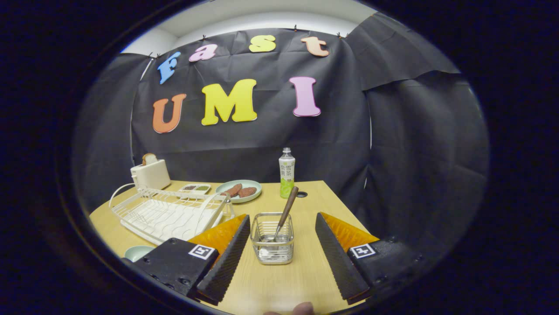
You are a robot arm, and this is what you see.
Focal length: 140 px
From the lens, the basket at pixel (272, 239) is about 26 cm away.
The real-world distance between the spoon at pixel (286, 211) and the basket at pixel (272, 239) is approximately 9 cm.
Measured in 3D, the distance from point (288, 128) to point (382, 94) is 62 cm.
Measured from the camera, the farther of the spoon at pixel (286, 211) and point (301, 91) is point (301, 91).
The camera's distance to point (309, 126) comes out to 78 cm.
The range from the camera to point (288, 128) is 78 cm.
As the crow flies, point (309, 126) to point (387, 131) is 46 cm.
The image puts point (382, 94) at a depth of 55 cm.
